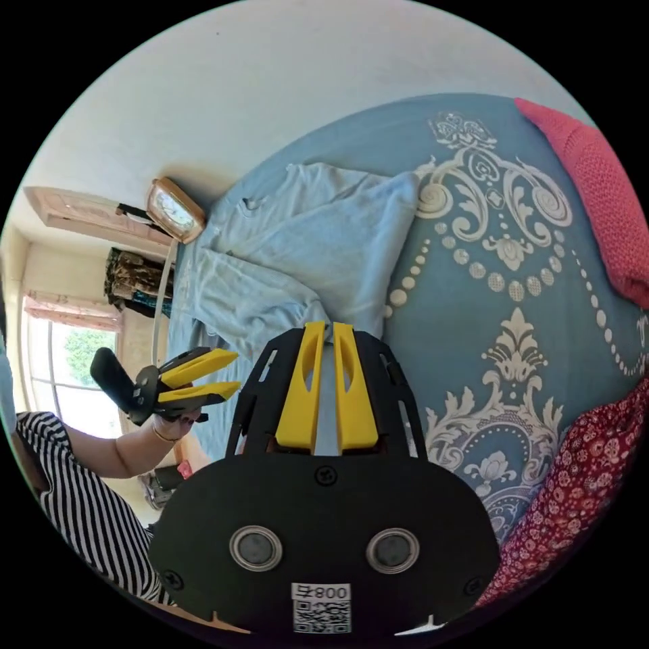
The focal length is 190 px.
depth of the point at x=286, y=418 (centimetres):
6.5
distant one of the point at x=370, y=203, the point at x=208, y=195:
point at x=208, y=195
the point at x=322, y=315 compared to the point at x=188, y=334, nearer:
point at x=322, y=315
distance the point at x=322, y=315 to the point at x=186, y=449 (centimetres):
414.3
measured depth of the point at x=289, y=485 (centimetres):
4.2
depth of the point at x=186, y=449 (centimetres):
251.3
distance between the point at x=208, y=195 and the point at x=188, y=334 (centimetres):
73.0
